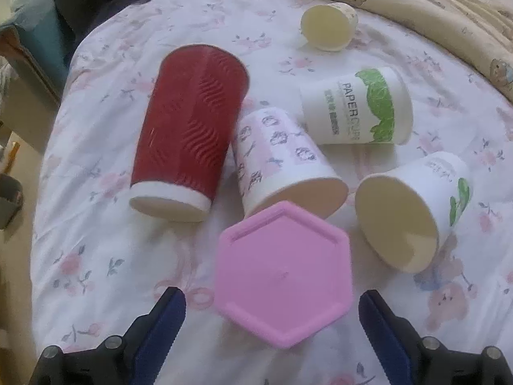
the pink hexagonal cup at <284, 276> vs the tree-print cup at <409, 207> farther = tree-print cup
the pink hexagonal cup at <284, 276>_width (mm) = 51
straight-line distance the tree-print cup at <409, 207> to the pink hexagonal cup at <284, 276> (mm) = 89
